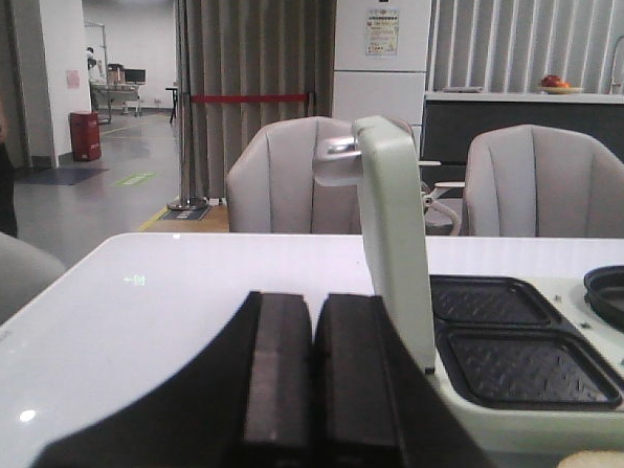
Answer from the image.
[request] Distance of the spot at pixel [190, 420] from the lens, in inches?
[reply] 2.8 inches
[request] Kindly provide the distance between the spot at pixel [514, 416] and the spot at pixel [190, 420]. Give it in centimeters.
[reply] 34.7 centimeters
